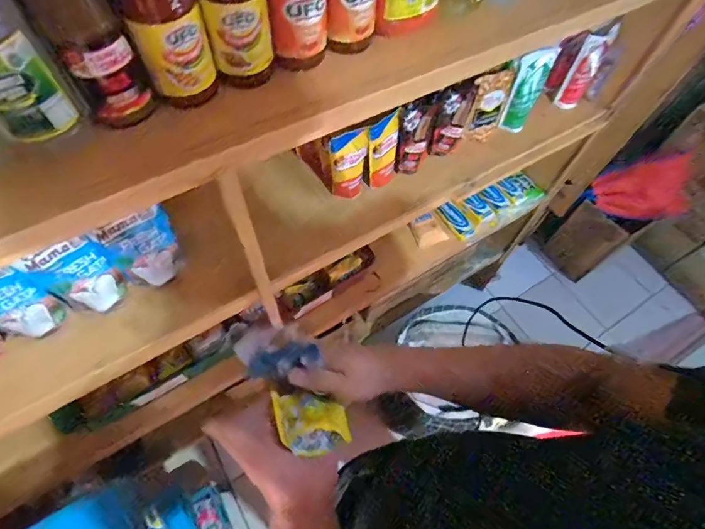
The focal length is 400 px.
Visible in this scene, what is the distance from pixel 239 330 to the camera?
0.822 meters

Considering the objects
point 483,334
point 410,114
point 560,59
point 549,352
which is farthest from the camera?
point 483,334

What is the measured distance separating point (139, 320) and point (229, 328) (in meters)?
0.229

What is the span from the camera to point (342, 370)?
45.4cm

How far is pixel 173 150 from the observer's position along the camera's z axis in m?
0.417

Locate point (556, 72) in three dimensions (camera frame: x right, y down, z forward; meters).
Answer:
(0.409, -0.385, 0.793)

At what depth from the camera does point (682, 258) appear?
1.892 metres

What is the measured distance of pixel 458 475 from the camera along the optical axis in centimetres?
42.6

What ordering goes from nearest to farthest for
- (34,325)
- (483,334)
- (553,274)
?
1. (34,325)
2. (483,334)
3. (553,274)

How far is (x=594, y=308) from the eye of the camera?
5.330 ft

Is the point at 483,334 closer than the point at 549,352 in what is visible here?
No

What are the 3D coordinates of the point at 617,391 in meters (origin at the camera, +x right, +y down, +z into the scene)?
(0.258, 0.123, 0.386)

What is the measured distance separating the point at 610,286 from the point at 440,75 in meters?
1.491

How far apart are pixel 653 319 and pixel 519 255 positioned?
595 mm

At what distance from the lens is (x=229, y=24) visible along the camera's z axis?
341 millimetres

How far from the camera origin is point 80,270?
1.694ft

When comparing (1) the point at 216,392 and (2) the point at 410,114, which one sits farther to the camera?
(1) the point at 216,392

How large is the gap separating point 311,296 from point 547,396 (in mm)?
552

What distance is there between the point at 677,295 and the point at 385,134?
1562 millimetres

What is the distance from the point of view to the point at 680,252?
6.161 feet

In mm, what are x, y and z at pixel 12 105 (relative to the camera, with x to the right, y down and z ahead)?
(-254, -119, 295)

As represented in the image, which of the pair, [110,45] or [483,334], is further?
[483,334]

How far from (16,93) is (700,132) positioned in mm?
1869
